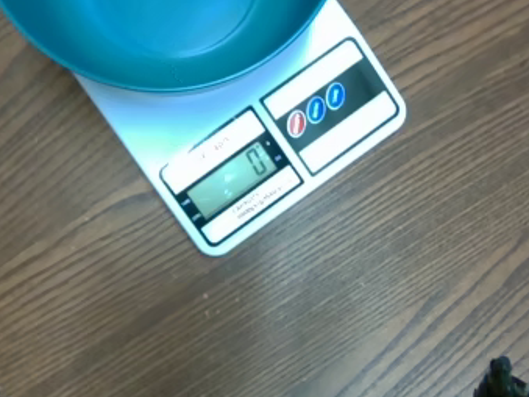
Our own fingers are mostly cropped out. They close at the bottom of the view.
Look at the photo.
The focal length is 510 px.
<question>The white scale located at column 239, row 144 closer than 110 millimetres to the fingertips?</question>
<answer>No</answer>
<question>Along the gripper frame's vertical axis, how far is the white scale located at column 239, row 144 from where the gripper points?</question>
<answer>Down by 22 millimetres</answer>
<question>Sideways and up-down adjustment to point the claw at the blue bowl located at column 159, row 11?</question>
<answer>Left by 46 millimetres; up by 49 millimetres</answer>
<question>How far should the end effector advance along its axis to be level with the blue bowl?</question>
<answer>242 millimetres</answer>
